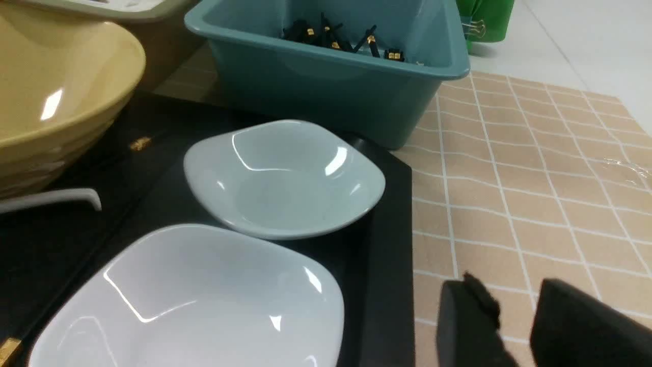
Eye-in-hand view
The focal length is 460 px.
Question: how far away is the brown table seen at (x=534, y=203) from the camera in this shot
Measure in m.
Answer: 0.419 m

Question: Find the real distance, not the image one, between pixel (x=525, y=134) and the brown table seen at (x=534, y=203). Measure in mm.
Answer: 137 mm

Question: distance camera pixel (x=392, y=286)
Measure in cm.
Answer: 26.5 cm

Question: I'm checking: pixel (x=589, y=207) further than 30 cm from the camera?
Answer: yes

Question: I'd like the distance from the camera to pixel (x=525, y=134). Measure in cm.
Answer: 52.7 cm

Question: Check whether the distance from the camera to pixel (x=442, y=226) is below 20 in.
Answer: yes

